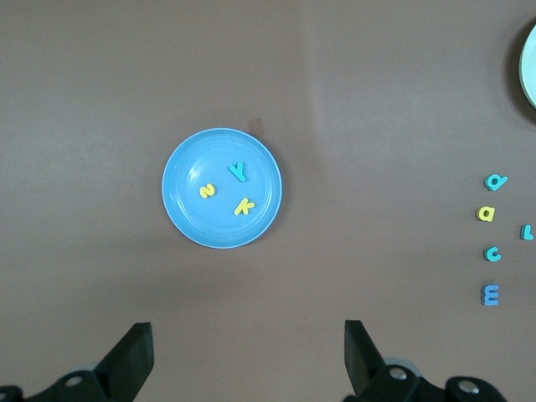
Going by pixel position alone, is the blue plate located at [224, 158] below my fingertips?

No.

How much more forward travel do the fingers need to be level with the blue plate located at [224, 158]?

I'd say 393 mm.

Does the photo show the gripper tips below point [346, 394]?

No.

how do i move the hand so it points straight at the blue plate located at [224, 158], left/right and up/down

69 mm to the left and 106 mm up should do it.

